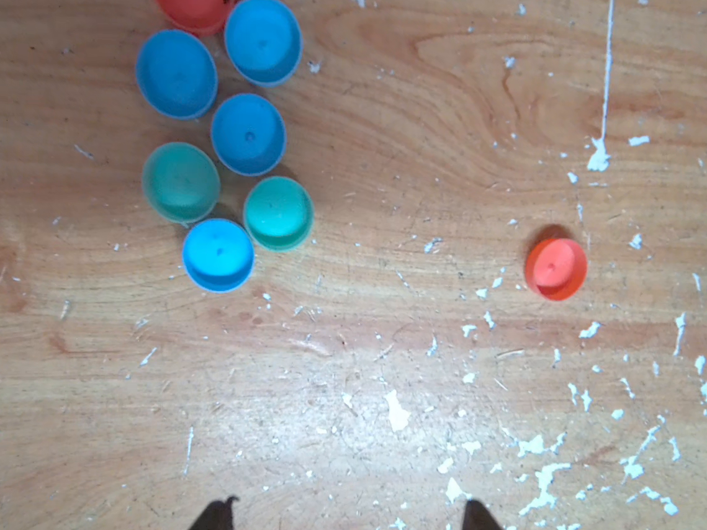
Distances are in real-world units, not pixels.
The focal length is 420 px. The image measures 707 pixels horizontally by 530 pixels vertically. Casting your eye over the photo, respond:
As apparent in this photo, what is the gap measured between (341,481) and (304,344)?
68mm

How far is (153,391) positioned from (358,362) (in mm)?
87

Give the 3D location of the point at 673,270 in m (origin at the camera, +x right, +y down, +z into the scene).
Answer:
(0.157, 0.003, 0.210)

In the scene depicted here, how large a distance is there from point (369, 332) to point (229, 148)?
0.090 meters

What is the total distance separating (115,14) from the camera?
144 mm

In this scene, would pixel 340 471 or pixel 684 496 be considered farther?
pixel 684 496

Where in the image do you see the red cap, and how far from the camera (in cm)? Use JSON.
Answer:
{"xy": [555, 267], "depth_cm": 19.3}

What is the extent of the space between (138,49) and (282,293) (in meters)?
0.097

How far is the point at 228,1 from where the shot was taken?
148 millimetres

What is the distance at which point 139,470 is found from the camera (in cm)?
17.3

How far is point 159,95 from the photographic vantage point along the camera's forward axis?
0.147 metres

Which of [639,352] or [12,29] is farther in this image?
[639,352]

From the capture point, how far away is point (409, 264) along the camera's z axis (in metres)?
0.181

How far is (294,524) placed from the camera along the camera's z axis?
192 millimetres

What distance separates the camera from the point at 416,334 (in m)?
0.188

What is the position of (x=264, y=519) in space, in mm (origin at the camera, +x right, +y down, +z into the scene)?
(-42, 111, 188)

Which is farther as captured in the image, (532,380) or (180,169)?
(532,380)

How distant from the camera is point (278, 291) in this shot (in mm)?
172
